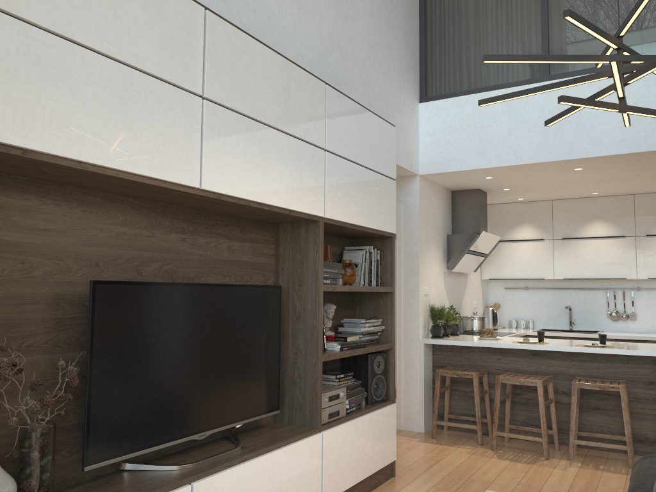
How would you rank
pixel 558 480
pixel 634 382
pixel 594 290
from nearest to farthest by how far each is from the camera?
pixel 558 480 < pixel 634 382 < pixel 594 290

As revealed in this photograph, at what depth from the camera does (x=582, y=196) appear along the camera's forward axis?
6552 mm

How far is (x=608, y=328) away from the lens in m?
6.64

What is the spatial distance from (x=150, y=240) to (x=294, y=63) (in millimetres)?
1232

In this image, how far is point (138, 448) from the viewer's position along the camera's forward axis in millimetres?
2277

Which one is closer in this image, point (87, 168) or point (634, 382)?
point (87, 168)

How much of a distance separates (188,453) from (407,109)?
3.70 meters

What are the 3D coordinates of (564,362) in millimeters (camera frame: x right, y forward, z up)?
(2021, 4851, -993)

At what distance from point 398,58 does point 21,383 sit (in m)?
4.13

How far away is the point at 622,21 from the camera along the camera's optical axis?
4663 millimetres

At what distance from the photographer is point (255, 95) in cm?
270

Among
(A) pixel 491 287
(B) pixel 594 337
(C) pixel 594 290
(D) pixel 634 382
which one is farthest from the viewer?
(A) pixel 491 287

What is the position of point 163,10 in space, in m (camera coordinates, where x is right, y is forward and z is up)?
(-0.64, 2.21, 0.92)

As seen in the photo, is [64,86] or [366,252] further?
[366,252]

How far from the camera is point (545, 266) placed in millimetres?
6752

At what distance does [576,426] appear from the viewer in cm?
465

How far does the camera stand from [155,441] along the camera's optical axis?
2.36 metres

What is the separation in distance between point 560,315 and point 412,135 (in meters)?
3.21

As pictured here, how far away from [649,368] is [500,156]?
211cm

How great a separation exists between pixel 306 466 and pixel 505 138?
3.39 meters

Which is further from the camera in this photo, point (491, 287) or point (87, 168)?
point (491, 287)

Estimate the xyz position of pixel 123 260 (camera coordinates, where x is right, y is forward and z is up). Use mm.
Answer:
(-866, 2412, -61)

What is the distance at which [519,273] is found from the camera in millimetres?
6895
